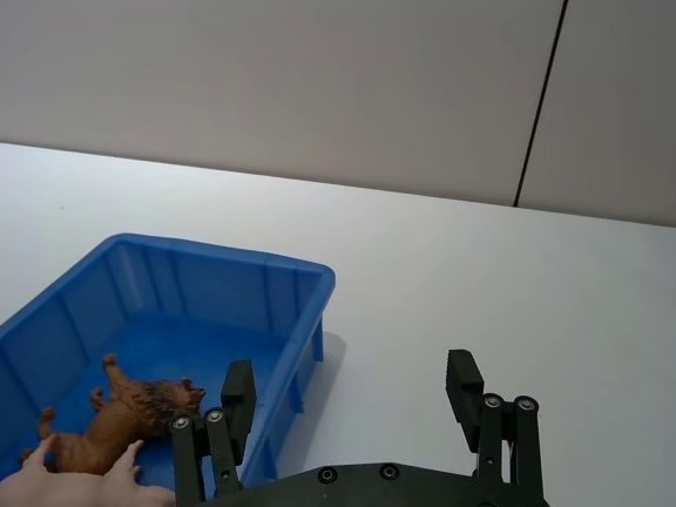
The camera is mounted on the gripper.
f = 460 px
1. What's the z-distance of point (x=589, y=505) from the camera?
262mm
2. between point (x=54, y=154) and point (x=205, y=271) which is further from camera
point (x=54, y=154)
3. Estimate the camera's range to point (x=444, y=390).
326mm
4. Depth check: is point (x=22, y=81) in front of point (x=528, y=360) from the camera's point of view?
no
5. What distance separates point (x=5, y=69) from the camera?
604mm
6. Give an estimate of the distance between point (x=205, y=271) and point (x=589, y=505).
285mm
